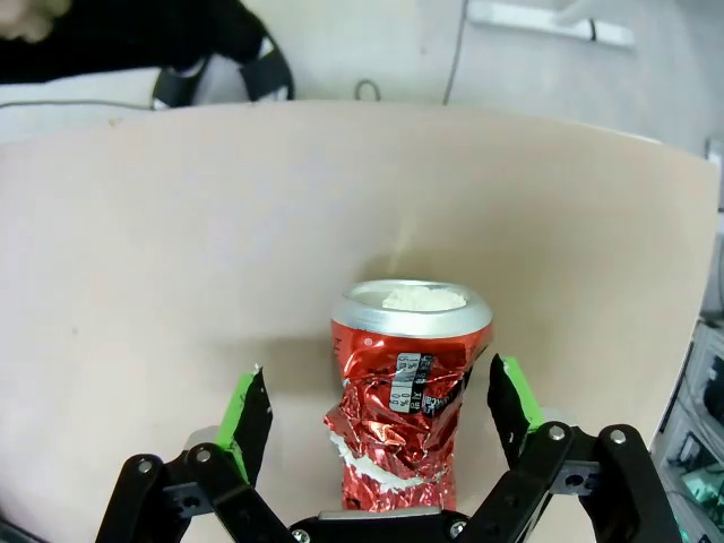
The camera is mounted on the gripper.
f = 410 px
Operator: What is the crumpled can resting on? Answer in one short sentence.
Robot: The can is on a pale tabletop.
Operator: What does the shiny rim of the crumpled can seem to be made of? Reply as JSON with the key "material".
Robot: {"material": "metal"}
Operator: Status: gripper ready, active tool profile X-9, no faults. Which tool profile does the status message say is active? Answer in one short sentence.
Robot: The active tool profile is X-9.
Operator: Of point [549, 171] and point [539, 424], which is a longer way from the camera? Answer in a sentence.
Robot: The farther one is point [549, 171].
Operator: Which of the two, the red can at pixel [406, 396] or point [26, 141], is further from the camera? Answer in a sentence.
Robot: It would be point [26, 141].
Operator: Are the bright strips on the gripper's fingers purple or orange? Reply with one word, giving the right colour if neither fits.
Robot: Green
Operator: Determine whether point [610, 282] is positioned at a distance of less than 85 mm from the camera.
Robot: No.
